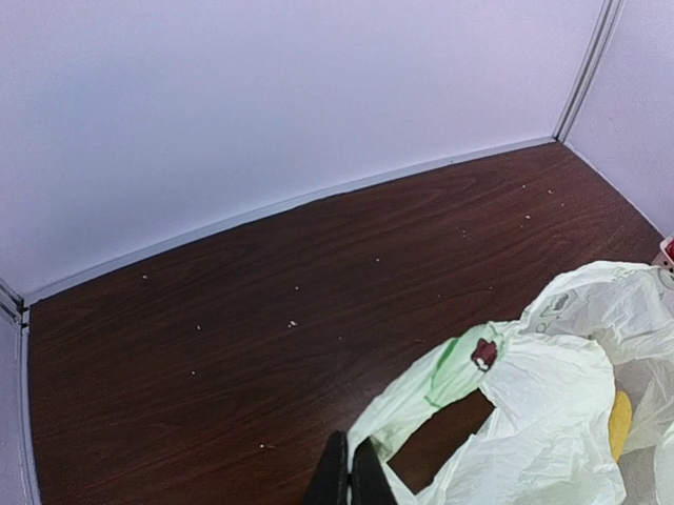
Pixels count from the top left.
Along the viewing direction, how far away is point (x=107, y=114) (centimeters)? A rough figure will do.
Approximately 31 cm.

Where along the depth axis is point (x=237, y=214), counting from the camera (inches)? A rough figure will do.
Looks like 20 in.

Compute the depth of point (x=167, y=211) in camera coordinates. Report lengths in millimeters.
Roughly 440 mm from the viewpoint.

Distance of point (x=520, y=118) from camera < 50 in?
yes

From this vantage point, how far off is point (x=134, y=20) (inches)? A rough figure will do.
The depth is 10 in.

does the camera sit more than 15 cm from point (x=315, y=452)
yes

